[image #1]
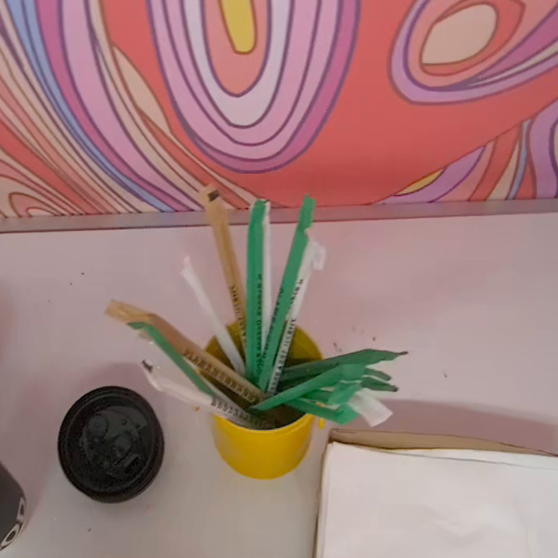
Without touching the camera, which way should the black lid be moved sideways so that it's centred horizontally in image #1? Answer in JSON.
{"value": "right"}

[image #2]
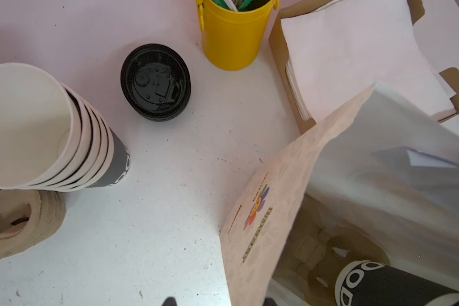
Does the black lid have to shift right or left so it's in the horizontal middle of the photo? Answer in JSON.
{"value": "right"}

